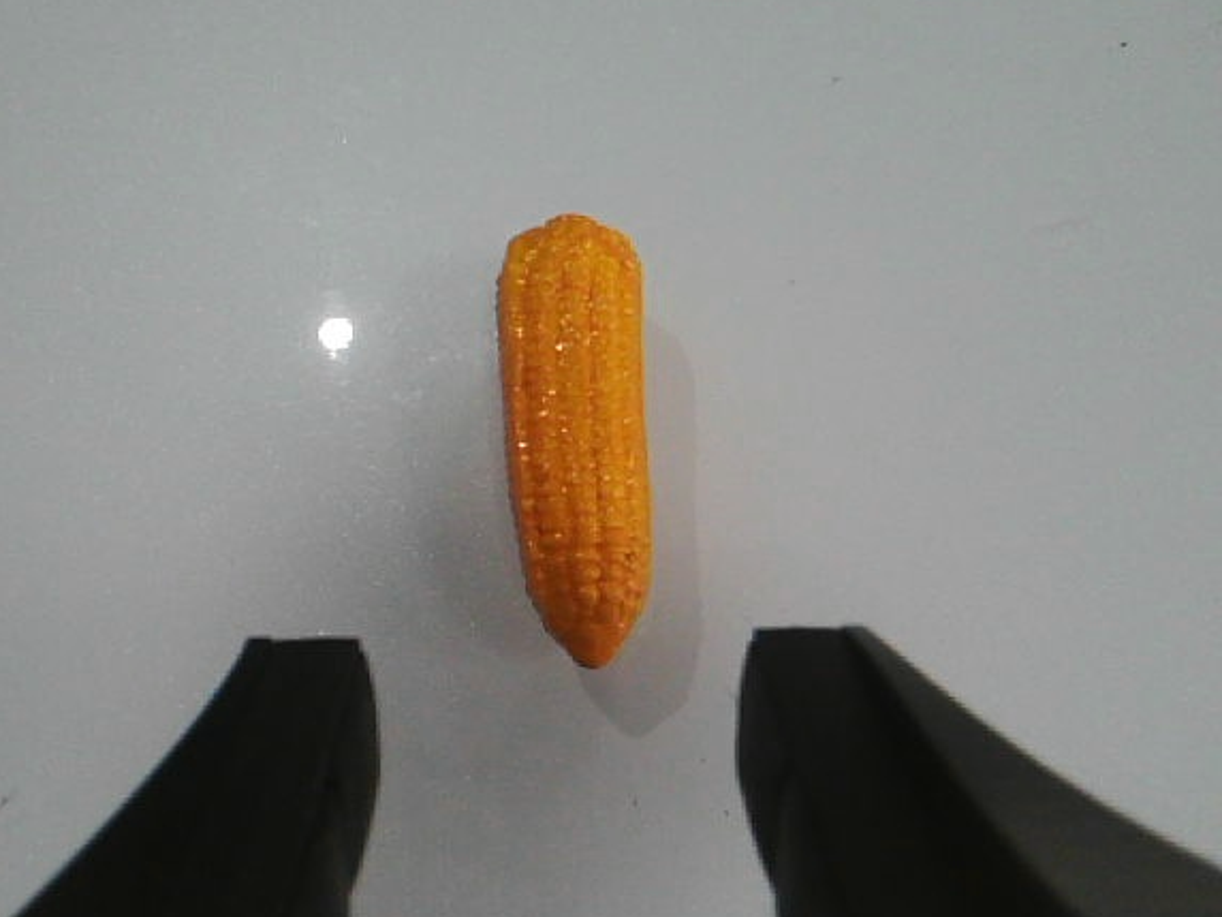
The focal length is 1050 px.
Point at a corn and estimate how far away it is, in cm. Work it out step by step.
Location: (573, 270)
Edges: (566, 216), (585, 665)
Apparent size = sqrt((585 - 566)^2 + (665 - 216)^2) = 449 px
Real size ≈ 13.5 cm
Distance = focal length * real size / apparent size = 1050 * 13.5 / 449 = 31.6 cm
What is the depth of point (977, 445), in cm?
32.3
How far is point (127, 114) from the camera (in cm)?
41.5
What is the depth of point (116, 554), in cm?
34.2
